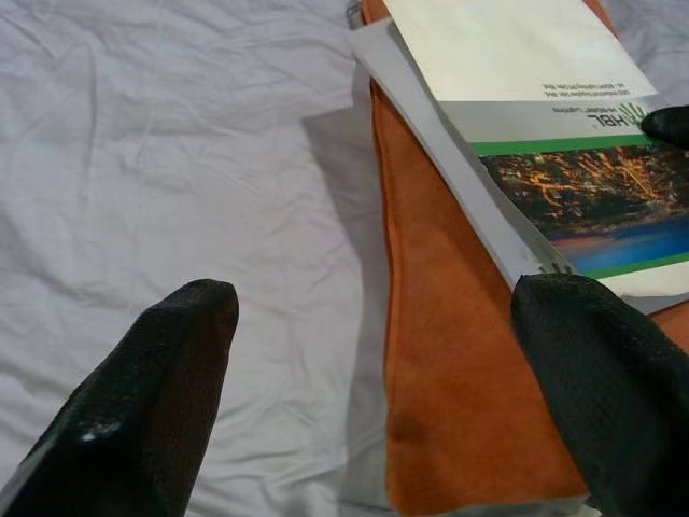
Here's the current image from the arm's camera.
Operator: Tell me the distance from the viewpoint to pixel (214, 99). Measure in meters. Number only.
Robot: 0.394
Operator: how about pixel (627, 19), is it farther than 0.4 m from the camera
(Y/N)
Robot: Y
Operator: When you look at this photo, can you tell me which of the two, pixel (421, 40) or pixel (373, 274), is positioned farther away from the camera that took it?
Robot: pixel (373, 274)
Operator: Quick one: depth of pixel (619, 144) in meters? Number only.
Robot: 0.258
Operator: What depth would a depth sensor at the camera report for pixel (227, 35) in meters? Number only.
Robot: 0.430
